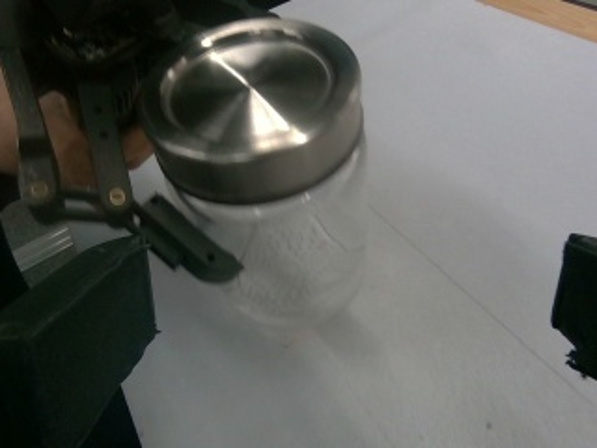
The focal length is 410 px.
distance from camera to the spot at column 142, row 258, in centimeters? 8.3 centimeters
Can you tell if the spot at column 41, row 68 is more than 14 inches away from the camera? no
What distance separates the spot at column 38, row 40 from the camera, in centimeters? 13.7 centimeters
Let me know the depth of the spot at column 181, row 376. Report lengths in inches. 9.6 inches
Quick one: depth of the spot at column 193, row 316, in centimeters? 26.6 centimeters
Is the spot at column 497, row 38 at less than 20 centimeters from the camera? no
